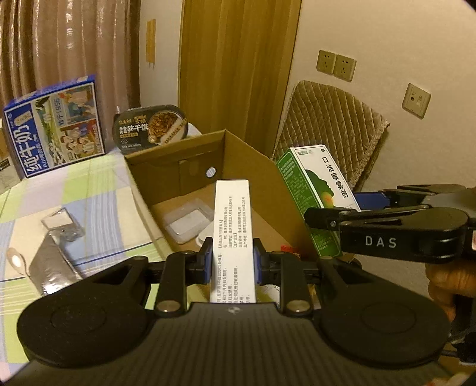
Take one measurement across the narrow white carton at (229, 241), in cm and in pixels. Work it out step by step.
Real size ≈ 2.4 cm
Edge pixels: (213, 241), (252, 241)
Size in the image = 252 - 213 = 39 px
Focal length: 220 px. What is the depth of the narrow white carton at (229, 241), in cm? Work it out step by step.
Distance = focal length · real size / size in the image = 220 · 2.4 / 39 = 13.5 cm
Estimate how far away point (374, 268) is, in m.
0.756
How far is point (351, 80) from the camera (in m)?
0.645
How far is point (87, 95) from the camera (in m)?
0.433
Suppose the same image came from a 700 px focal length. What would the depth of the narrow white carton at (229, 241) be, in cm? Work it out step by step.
Distance = focal length · real size / size in the image = 700 · 2.4 / 39 = 43.1 cm
